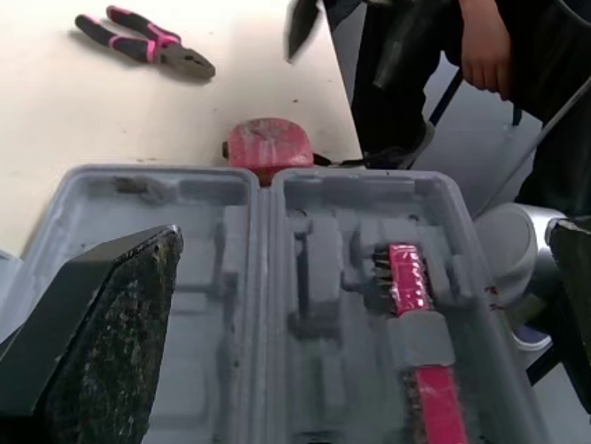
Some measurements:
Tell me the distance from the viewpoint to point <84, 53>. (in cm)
47.9
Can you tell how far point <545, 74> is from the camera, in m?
0.799
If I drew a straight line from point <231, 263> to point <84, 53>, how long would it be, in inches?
11.4
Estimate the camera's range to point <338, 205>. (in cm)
34.3
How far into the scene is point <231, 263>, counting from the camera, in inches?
11.8
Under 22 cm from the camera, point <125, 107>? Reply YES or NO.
NO
